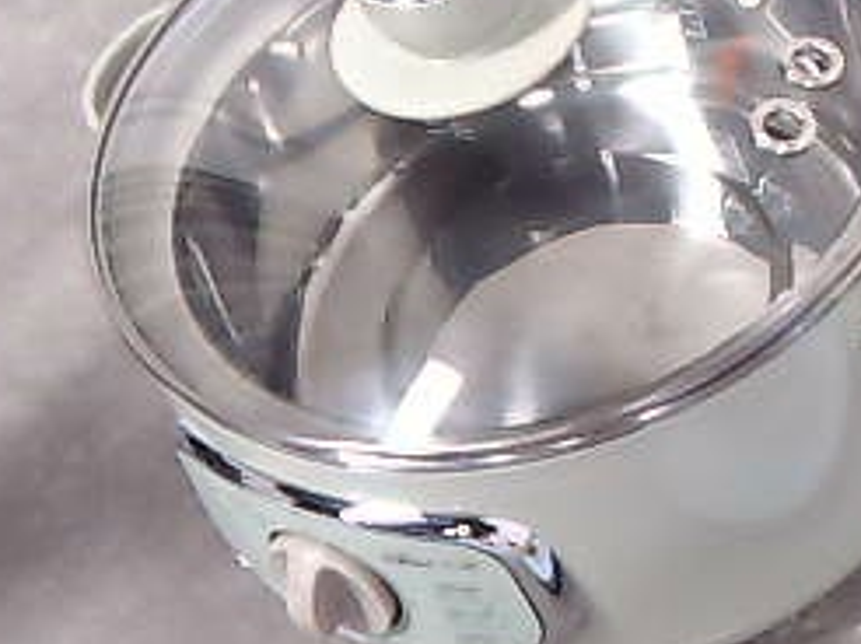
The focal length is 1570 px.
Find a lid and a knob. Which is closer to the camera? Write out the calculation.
Lid: at (663, 162), depth ≈ 52.5 cm
Knob: at (327, 586), depth ≈ 39.9 cm
Compare the depths: 39.9 < 52.5
Closer to the camera: knob
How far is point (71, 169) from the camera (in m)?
0.67
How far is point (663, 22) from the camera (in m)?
0.49
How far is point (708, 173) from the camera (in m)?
0.52
